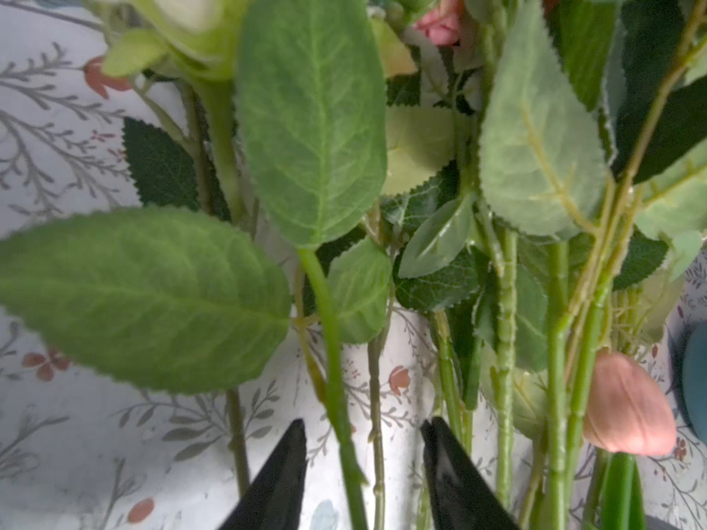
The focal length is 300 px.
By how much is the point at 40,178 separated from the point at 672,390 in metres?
0.381

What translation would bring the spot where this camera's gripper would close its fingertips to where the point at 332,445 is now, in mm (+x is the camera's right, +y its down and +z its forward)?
(-13, 22, 31)

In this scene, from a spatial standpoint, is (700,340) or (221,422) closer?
(221,422)

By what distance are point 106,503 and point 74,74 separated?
0.140 m

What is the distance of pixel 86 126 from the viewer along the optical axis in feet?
0.364

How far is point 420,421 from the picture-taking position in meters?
0.141

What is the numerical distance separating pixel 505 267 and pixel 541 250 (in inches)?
0.48

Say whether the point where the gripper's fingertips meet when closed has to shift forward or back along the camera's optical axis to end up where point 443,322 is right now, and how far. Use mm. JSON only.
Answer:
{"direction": "forward", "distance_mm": 25}

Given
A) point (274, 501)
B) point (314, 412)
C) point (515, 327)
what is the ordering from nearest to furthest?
point (274, 501), point (515, 327), point (314, 412)

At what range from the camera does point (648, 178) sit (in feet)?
0.290

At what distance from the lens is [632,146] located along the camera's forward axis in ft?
0.301

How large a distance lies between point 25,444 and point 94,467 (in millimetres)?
20

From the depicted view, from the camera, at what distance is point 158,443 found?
4.22 inches

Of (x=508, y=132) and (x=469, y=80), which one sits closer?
(x=508, y=132)

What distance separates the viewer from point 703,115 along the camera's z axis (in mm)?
83

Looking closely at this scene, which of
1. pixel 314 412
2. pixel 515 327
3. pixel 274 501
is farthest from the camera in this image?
pixel 314 412

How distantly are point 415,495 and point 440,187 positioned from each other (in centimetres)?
13.0

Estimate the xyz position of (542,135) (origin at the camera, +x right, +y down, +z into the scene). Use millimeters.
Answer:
(47, -30, 72)

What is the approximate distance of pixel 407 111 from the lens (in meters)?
0.102

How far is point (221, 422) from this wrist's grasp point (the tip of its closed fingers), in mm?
57

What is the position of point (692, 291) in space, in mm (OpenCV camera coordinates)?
(287, 21, 238)

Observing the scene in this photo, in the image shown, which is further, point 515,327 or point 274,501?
point 515,327

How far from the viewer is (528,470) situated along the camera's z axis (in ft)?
0.524

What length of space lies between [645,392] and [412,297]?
0.113m

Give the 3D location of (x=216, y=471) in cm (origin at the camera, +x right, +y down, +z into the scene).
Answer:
(-5.0, 7.1, 11.2)

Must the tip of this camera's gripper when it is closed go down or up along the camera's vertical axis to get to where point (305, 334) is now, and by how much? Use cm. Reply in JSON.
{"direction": "up", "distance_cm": 2.3}

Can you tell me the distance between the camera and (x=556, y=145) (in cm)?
7.4
